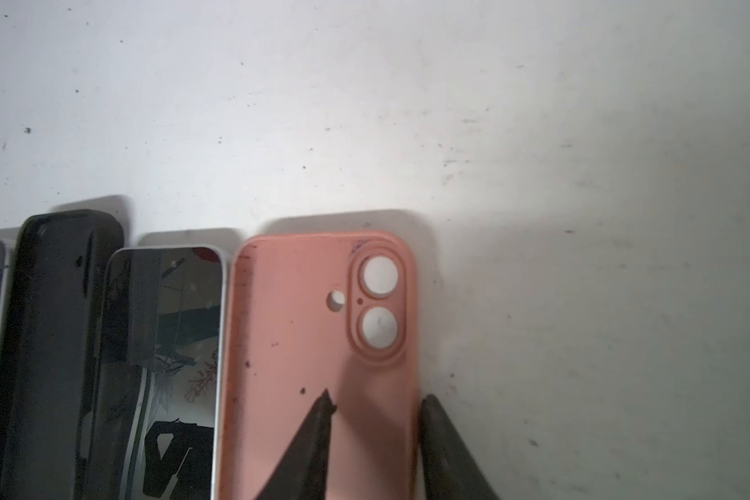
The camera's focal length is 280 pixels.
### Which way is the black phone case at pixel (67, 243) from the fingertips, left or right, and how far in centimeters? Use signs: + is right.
-15.6

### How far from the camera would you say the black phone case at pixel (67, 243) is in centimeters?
14.4

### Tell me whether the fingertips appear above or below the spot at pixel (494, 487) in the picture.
above

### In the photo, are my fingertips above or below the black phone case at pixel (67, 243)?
below

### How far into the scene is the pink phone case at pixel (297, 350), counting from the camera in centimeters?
10.8

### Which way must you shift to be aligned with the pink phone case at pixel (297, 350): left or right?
left

